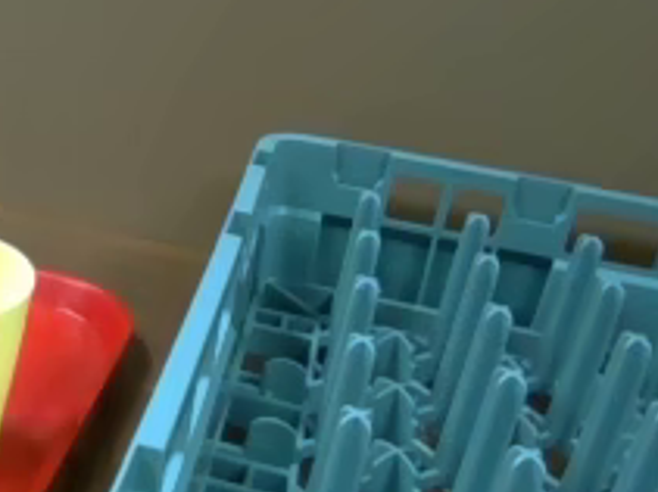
- camera to point x=353, y=207 distance pls
A rough figure will do.
- 570 mm.
- Judging by depth only, is point x=266, y=471 nearer to the viewer than point x=400, y=29? Yes or no?
- Yes.
- What's the depth of point x=628, y=231 in this frame? A rough figure will do.
- 580 mm.
- distance camera point x=625, y=57
A rough figure will do.
- 587 mm.
- Which is at less depth: point x=126, y=63 or point x=285, y=459?
- Point x=285, y=459.
- Using depth, how far is point x=625, y=57 from point x=285, y=459? A rough figure will do.
- 296 mm.
- How far from point x=266, y=471 is point x=400, y=29? A rough figure will do.
- 278 mm.
